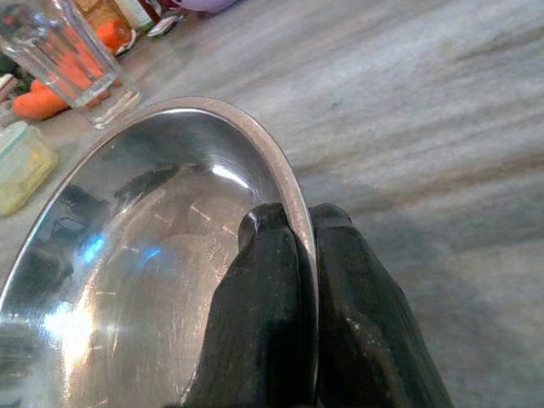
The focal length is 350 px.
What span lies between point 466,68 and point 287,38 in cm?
13.6

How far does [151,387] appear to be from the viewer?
0.130 meters

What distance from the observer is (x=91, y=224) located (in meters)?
0.169

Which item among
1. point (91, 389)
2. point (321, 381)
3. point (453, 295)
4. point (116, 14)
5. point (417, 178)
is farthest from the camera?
point (116, 14)

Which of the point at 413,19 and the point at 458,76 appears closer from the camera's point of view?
the point at 458,76

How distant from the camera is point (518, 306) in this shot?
0.079 metres

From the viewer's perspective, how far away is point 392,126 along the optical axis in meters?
0.133

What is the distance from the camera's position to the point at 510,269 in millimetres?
84

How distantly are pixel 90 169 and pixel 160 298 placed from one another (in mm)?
68

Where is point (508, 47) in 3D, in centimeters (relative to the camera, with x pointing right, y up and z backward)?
(8.8, 5.8, -12.8)

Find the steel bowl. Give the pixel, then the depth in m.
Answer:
(145, 255), 0.161 m

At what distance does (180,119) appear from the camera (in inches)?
5.24

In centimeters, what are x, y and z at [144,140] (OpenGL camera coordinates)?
(-5.6, 2.8, -15.0)

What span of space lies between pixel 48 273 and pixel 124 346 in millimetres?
56

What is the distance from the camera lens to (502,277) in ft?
0.276

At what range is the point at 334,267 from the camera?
6.7 centimetres

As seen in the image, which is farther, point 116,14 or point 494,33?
point 116,14

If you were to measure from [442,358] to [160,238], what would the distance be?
12.3 cm
